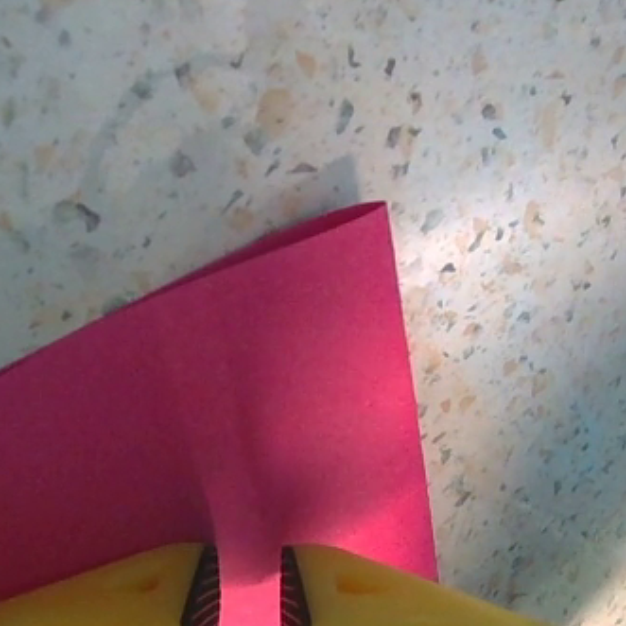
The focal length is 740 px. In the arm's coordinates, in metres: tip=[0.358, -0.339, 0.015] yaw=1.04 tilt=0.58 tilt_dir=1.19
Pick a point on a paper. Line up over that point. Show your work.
Paper: at (233, 413)
Going straight down, the gripper lands at: (243, 573)
Gap right in the picture ≈ -0.001 m
Gap up in the picture ≈ 0.024 m
Picture right, in the arm's axes = (cos(yaw), sin(yaw)) = (cos(1.04), sin(1.04)) = (0.506, 0.862)
Picture up, in the arm's axes = (-sin(yaw), cos(yaw)) = (-0.862, 0.506)
Move = gap right × picture right + gap up × picture up = -0.001 × (0.506, 0.862) + 0.024 × (-0.862, 0.506) = (-0.021, 0.011) m
New position = tip + move = (0.358, -0.339) + (-0.021, 0.011) = (0.337, -0.328) m
Distance to move = √((-0.021)² + 0.011²) = 0.024 m
Lined up before the move (within 0.02 m)? 0.024 ≥ 0.02, so no
